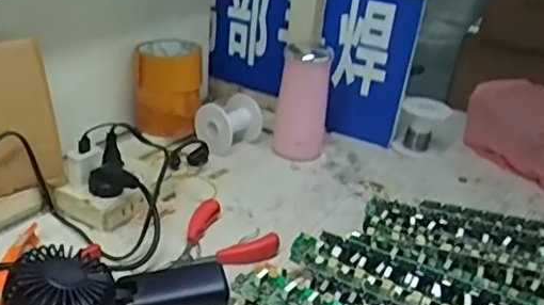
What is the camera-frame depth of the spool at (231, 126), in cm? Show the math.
Edge pixels: (197, 137), (259, 107)
True size parallel to the image plane ~ 9.1 cm
Size in the image = sqrt((259 - 197)**2 + (137 - 107)**2) = 69 px
Focal length ~ 610 px
Distance = focal length * true size / size in the image = 610 * 9.1 / 69 = 80.4 cm
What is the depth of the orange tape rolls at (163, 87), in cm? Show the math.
Edge pixels: (167, 39), (167, 137)
True size parallel to the image plane ~ 13.0 cm
Size in the image = 137 - 39 = 98 px
Distance = focal length * true size / size in the image = 610 * 13.0 / 98 = 80.9 cm
